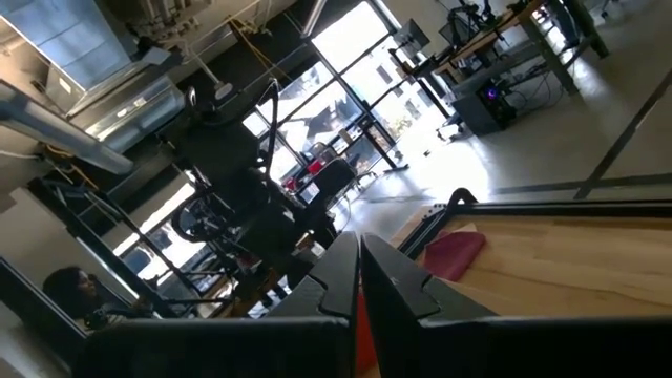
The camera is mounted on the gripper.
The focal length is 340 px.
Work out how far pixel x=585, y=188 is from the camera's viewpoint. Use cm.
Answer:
195.2 cm.
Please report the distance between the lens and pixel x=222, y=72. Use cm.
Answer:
470.8 cm.
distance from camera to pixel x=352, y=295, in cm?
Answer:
6.8 cm.
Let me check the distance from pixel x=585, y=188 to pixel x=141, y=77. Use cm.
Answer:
382.8 cm.
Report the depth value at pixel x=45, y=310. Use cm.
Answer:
57.3 cm.
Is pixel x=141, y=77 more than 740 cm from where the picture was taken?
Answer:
No.
